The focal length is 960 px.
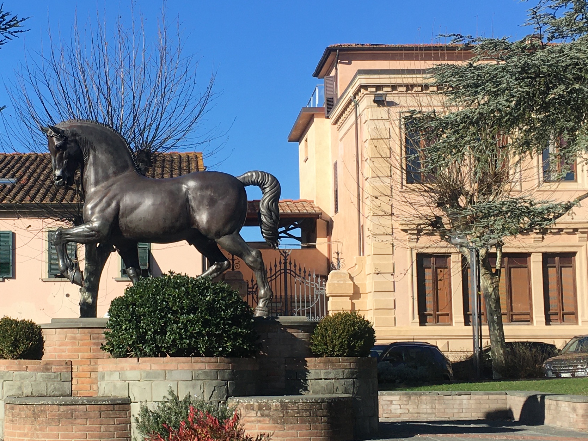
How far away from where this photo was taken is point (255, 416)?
420 inches

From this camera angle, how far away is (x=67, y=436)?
10.5m

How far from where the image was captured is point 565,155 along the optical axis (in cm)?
1695

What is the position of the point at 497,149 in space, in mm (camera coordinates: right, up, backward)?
(3559, 1258, -17663)

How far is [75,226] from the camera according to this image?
41.7 feet

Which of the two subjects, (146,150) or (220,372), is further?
(146,150)

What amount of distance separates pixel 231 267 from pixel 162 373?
9.22 feet

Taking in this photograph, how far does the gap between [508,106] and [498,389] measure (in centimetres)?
675

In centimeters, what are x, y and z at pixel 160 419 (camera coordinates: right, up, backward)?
(-108, -161, -763)

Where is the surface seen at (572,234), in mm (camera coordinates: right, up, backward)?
(8950, -490, -32597)

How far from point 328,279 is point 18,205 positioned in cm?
1065

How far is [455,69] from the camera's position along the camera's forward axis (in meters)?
16.9

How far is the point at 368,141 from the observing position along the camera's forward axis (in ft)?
105

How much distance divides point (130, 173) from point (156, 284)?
1.74 m

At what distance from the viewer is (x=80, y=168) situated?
1238 centimetres

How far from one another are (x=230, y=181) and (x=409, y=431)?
4.24 metres

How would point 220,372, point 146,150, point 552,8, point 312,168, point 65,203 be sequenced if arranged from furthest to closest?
point 312,168 → point 65,203 → point 146,150 → point 552,8 → point 220,372

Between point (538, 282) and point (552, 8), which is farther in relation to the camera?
point (538, 282)

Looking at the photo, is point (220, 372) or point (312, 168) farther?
point (312, 168)

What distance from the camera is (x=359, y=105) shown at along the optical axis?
3275cm

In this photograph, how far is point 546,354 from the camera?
95.4ft

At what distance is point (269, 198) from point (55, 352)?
3.42m

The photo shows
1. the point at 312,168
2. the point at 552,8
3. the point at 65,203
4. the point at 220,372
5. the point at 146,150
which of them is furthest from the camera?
the point at 312,168
